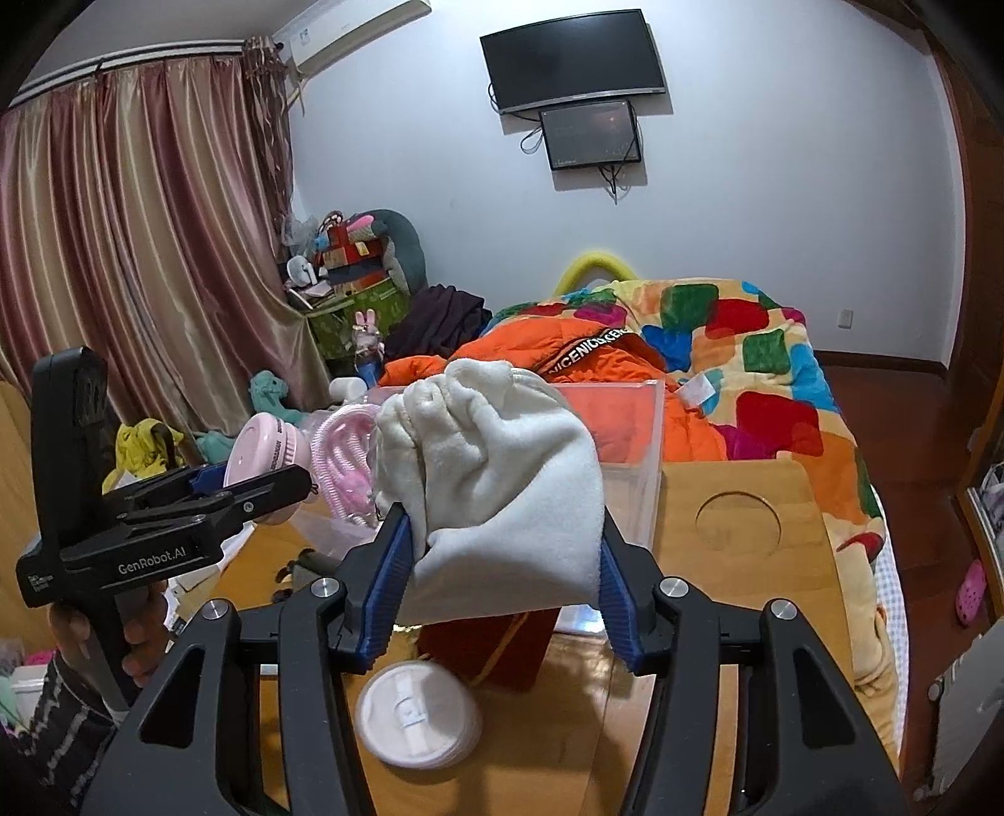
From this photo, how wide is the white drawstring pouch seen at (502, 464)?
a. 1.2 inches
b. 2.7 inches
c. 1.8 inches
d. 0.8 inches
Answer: b.
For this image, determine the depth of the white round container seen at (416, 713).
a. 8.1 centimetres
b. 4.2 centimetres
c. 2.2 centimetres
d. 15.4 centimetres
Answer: d.
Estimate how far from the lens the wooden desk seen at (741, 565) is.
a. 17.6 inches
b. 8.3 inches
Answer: b.
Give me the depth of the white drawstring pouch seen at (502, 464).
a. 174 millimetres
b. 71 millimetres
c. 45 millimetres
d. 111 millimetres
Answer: d.
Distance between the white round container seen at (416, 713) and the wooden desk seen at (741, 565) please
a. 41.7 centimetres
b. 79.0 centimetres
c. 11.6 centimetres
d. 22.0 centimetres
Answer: d.
